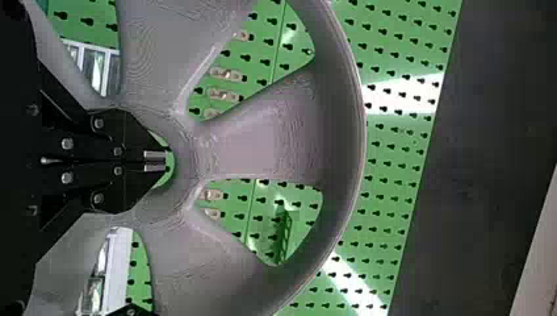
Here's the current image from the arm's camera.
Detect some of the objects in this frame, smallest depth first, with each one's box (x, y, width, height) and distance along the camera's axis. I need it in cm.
1. small metal bracket: [233, 29, 18, 13], 68.2 cm
2. small metal bracket: [209, 67, 35, 16], 68.5 cm
3. small metal bracket: [209, 88, 31, 15], 68.7 cm
4. small metal bracket: [204, 108, 18, 10], 69.0 cm
5. small metal bracket: [200, 190, 25, 11], 71.9 cm
6. small metal bracket: [202, 208, 20, 13], 72.9 cm

